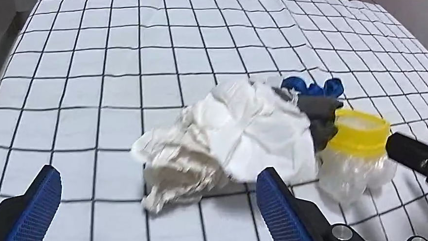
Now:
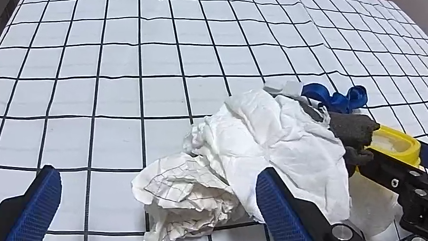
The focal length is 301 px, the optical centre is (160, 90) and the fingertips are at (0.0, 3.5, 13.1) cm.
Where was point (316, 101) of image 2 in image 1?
[292, 89]
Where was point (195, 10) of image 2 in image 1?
[189, 18]
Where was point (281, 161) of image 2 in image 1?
[255, 132]
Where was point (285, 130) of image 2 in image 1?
[258, 108]
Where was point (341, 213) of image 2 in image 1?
[307, 172]
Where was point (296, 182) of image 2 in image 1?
[267, 148]
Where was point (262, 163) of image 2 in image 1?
[238, 134]
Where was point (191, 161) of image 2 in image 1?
[180, 134]
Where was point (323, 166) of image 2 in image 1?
[289, 135]
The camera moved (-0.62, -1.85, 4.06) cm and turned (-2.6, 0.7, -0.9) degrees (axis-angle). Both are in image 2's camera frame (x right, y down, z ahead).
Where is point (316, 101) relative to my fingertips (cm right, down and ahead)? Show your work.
Match in image 1: (292, 89)
Lens distortion: too large to triangulate
Depth ≈ 23.9 cm
Right of the camera ≈ 13.7 cm
Down from the camera ≈ 0.9 cm
From the fingertips = (right, down, depth) - fingertips = (13.7, 0.9, 23.9) - (0.0, 3.5, 13.1) = (13.7, -2.6, 10.8) cm
Would the fingertips close on that exact spot? no
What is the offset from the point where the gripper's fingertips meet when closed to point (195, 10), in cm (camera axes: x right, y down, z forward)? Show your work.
Match in image 1: (189, 18)
Lens distortion: small
With the camera's turn undone = (189, 18) rotated by (2.6, -0.7, 0.9) degrees = (187, 4)
Shift in x = 187 - 195 = -8 px, too small to triangulate
Depth ≈ 35.3 cm
Right of the camera ≈ 4.3 cm
Down from the camera ≈ -9.7 cm
From the fingertips = (right, down, depth) - fingertips = (4.3, -9.7, 35.3) - (0.0, 3.5, 13.1) = (4.3, -13.2, 22.2) cm
Would the fingertips close on that exact spot? no
